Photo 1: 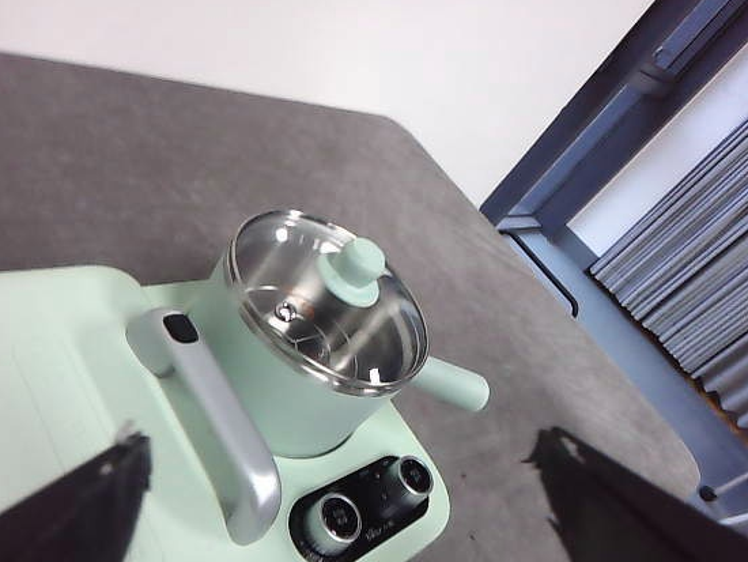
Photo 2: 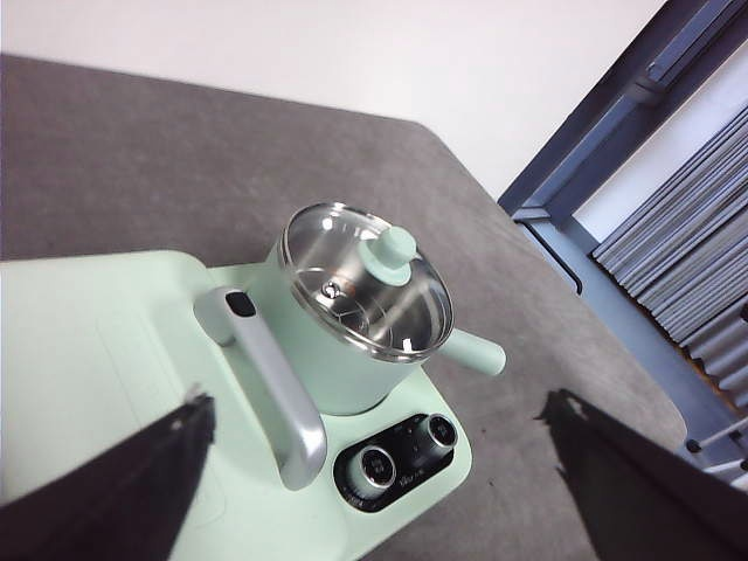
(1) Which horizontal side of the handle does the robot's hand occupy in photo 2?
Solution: Right.
